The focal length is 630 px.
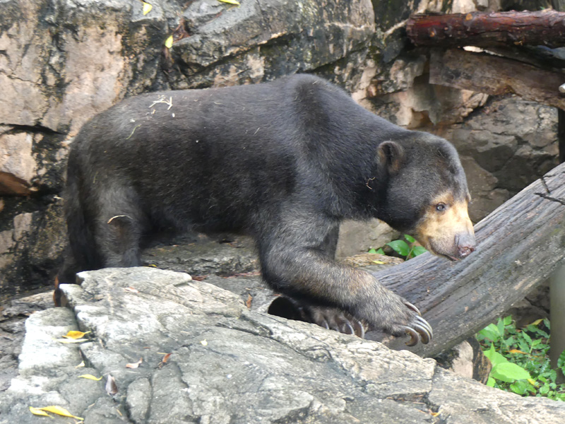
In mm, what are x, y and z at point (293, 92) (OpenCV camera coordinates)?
(77, -842, 4418)

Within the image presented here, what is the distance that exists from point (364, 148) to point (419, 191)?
484mm

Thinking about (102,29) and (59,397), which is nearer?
(59,397)

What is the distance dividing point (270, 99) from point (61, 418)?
2.72 metres

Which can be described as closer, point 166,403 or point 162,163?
point 166,403

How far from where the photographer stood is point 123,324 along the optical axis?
9.59 ft

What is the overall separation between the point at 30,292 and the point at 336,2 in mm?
4063

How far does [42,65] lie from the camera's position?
488 cm

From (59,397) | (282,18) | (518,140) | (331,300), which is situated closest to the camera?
(59,397)

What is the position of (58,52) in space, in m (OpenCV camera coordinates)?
(-1.76, -1.25, 4.94)

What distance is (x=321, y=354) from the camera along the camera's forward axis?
2963mm

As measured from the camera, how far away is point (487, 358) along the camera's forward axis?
4992 millimetres

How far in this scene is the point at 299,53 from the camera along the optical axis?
20.3ft

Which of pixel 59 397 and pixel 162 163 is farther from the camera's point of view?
pixel 162 163

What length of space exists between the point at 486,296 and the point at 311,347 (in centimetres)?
182

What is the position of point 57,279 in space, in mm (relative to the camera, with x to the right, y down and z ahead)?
(-1744, 523, 4867)

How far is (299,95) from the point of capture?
4.39 meters

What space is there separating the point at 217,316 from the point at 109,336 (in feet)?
1.99

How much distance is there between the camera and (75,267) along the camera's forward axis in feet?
15.3

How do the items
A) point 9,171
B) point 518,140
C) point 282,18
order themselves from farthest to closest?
point 518,140 → point 282,18 → point 9,171

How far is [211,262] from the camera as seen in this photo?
592cm

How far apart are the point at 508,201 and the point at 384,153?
118 cm

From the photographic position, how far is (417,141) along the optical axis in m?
4.20
